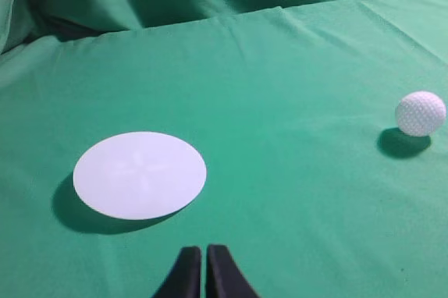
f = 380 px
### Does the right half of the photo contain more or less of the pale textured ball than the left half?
more

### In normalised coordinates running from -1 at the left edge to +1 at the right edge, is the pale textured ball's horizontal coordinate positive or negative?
positive

